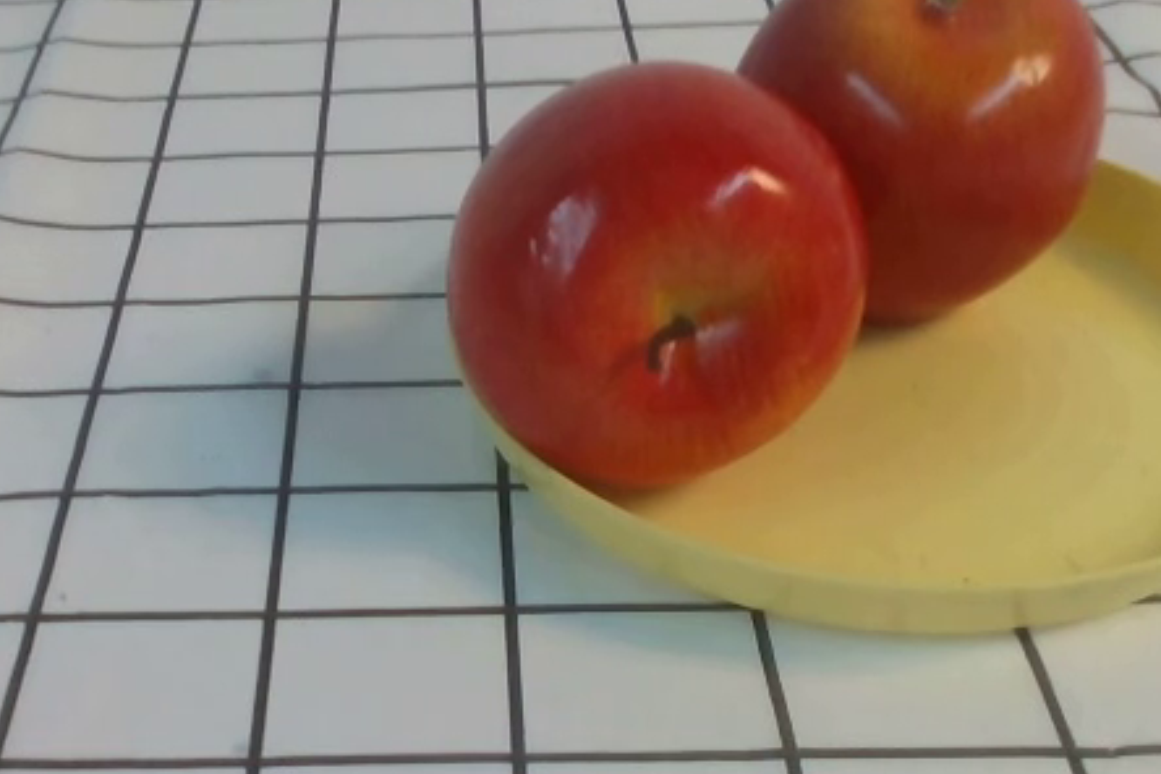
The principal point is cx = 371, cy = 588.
Query: How many m is the apple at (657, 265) from the camera along each axis? The axes are x right, y up, z backward; give signed x, y, z.
Result: (0.052, 0.059, -0.289)
